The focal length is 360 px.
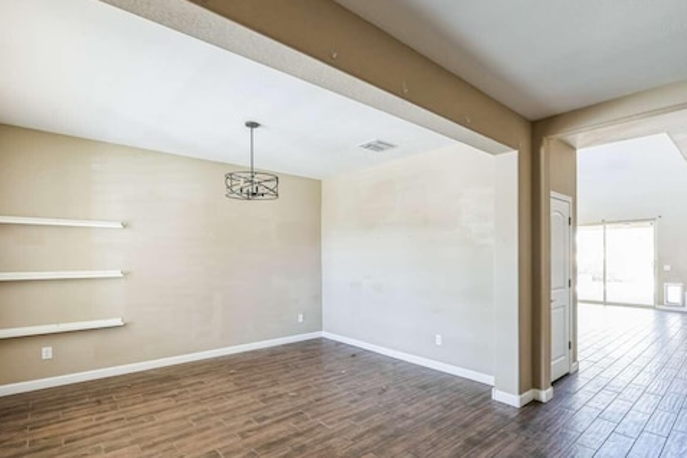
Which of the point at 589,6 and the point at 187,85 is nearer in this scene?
the point at 589,6

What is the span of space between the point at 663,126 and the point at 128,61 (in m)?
4.95

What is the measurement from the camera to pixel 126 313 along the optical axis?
4.80 m

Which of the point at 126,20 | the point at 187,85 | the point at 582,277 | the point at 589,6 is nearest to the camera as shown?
the point at 589,6

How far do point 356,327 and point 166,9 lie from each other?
5027 mm

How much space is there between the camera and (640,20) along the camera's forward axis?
2075 mm

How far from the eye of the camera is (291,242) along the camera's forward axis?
634 cm

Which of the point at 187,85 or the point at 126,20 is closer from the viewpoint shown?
the point at 126,20

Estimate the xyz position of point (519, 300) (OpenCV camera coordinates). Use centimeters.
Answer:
(173, 71, 332)

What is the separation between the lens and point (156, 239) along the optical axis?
5084mm

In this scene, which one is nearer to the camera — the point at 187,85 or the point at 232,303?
the point at 187,85

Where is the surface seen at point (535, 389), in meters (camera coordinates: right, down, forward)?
(1.98, 1.66, 3.40)

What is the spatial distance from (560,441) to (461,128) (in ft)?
8.63

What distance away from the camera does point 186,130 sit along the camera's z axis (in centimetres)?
430

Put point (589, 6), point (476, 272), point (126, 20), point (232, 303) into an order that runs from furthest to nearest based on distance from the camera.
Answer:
1. point (232, 303)
2. point (476, 272)
3. point (126, 20)
4. point (589, 6)

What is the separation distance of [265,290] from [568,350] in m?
4.48

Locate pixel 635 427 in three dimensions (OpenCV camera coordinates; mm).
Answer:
(2538, 1720, 2756)

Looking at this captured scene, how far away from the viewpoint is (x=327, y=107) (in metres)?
3.52

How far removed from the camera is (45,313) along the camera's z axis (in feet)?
14.2

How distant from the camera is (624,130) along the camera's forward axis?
3546mm

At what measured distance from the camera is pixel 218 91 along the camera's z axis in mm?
3284

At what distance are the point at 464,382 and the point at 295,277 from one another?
11.1 feet

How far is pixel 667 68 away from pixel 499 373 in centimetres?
291
